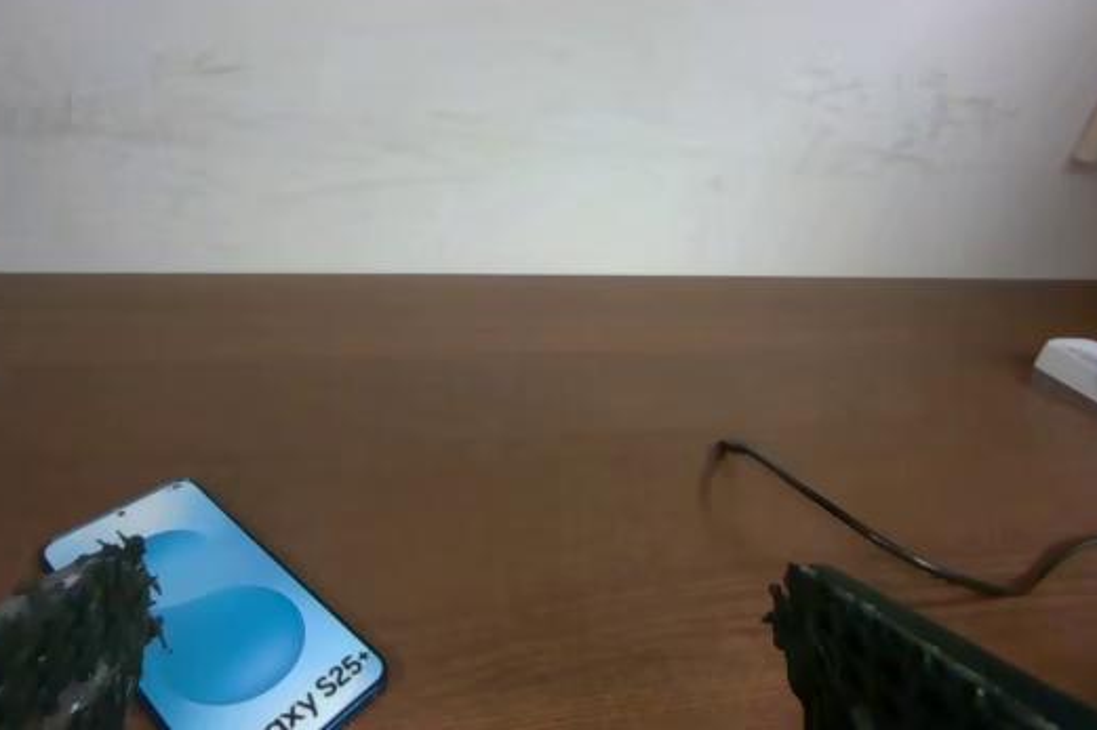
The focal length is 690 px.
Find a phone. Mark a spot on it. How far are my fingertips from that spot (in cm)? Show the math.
Where the fingertips would meet: at (470, 595), depth ≈ 9.5 cm
Phone: at (262, 665), depth ≈ 27.1 cm
Forward = object depth - fingertip depth = 27.1 - 9.5 = 17.6 cm
Right of the fingertips ≈ -8.5 cm
Down from the fingertips ≈ 9.1 cm
Total distance = √(forward² + right² + down²) = √(17.6² + (-8.5)² + 9.1²) = 21.6 cm
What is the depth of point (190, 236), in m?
0.58
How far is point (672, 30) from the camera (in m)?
0.58
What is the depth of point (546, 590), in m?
0.33
